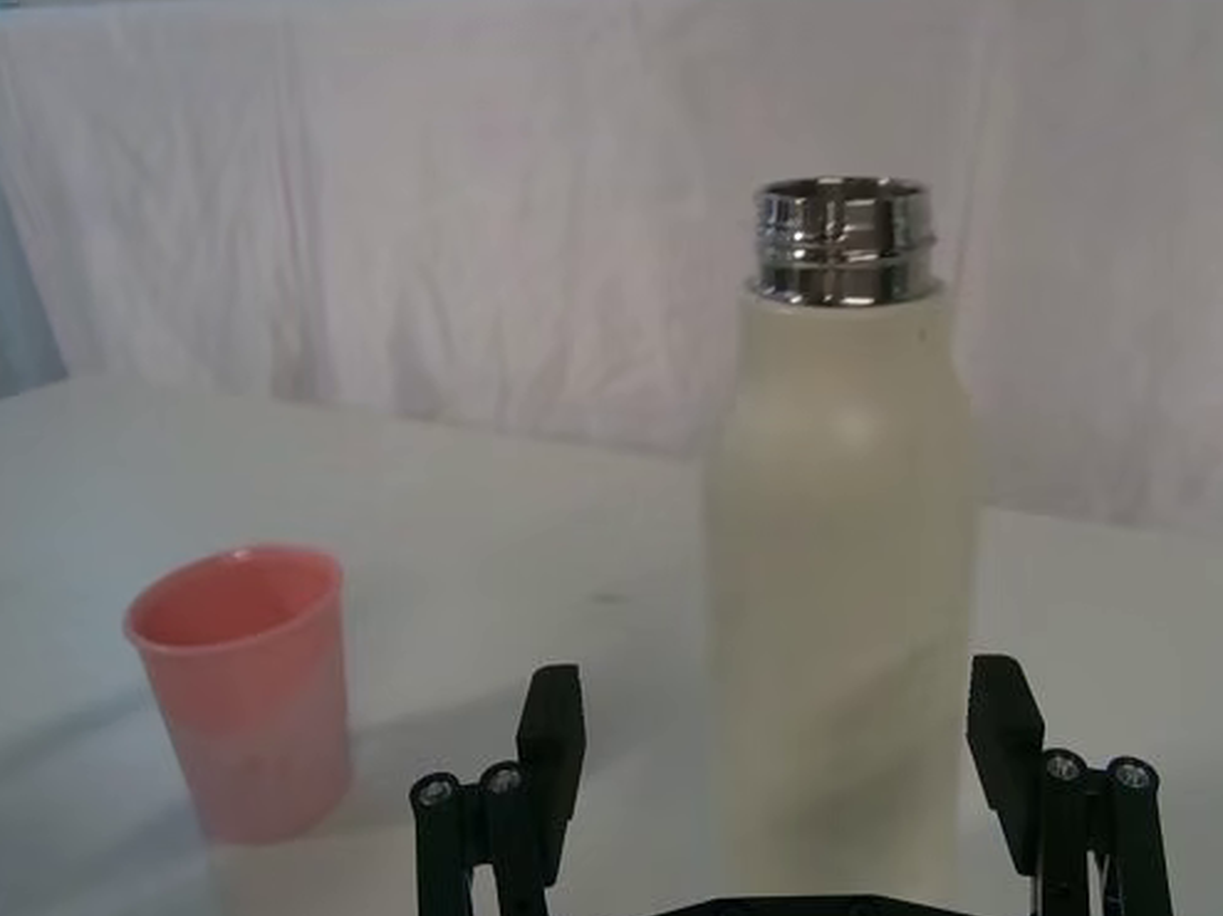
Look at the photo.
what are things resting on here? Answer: they're on a plain, pale white surface.
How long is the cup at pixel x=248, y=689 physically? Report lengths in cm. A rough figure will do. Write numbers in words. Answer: ten centimetres
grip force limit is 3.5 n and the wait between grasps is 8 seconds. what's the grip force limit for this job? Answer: the grip force limit is 3.5 n.
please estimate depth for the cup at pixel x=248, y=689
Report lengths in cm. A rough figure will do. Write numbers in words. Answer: thirty-one centimetres
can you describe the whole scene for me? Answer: a cream bottle with a shiny silver neck stands between two black gripper fingers, and a pink cup sits off to the left. they're on a pale surface with a wrinkled whitish cloth hanging behind it.
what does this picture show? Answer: a pink cup and a cream bottle with a shiny metal neck, with black gripper fingers in the foreground.
